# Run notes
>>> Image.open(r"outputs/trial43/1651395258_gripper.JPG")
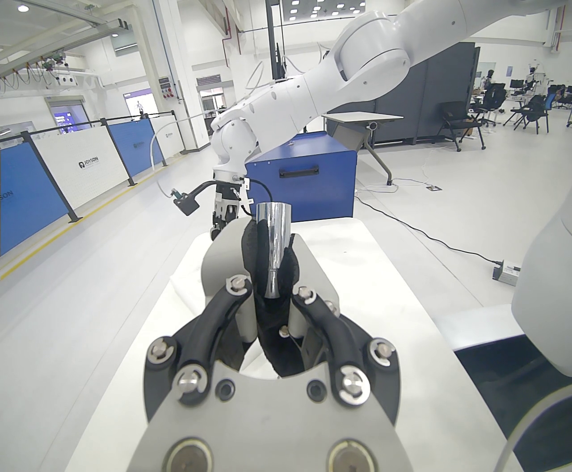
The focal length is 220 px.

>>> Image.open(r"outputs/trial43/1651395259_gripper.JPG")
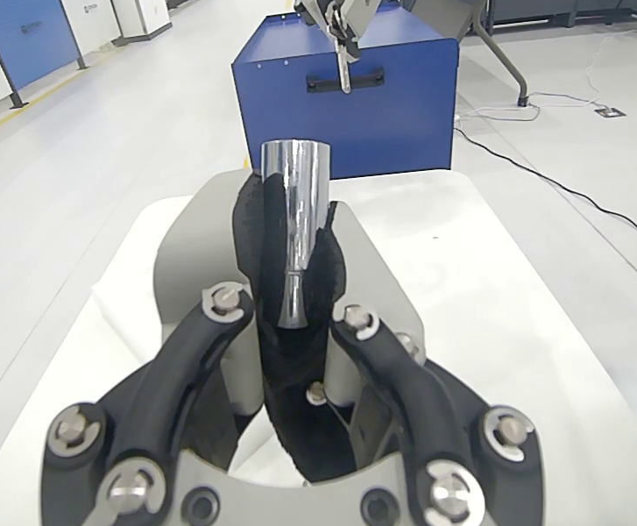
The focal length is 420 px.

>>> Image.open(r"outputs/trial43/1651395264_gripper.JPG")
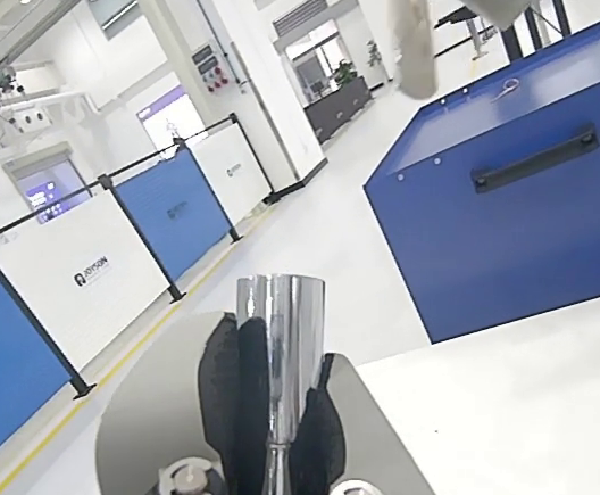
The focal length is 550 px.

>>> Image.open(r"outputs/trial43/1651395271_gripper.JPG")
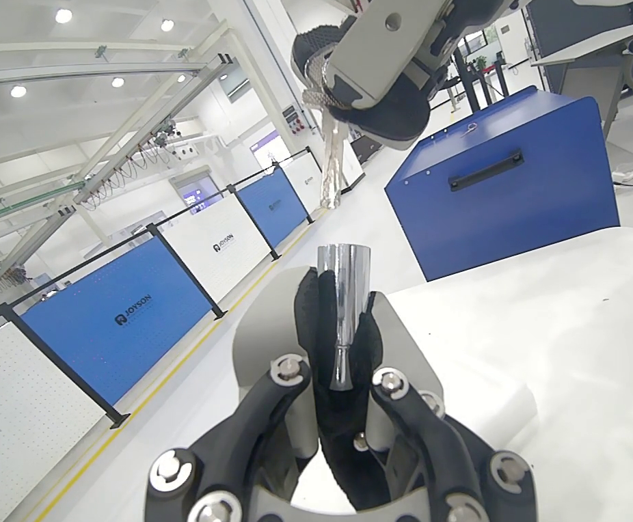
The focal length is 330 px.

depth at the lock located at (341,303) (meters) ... 0.12
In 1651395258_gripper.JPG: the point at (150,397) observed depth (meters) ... 0.06
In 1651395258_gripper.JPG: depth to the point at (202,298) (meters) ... 0.48
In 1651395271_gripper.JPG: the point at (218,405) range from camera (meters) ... 1.99
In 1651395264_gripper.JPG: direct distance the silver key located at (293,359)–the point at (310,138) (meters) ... 6.53
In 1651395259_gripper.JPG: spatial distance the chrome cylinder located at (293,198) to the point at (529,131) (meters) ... 2.54
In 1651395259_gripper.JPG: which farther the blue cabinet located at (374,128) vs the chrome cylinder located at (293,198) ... blue cabinet
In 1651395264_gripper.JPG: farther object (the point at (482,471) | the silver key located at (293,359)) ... point at (482,471)
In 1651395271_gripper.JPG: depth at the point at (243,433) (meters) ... 0.07
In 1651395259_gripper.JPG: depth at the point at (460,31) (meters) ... 2.22
